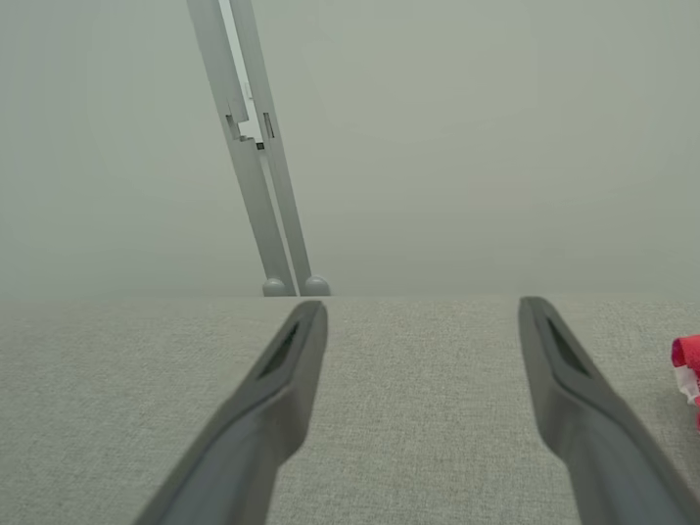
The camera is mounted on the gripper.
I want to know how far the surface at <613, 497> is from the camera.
around 2.4 inches

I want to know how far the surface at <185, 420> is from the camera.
around 13.0 inches

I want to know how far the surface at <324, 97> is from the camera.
around 26.6 inches

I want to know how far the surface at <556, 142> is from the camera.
around 24.3 inches

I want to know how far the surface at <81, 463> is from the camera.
around 12.3 inches

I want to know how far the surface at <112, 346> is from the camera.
around 17.6 inches

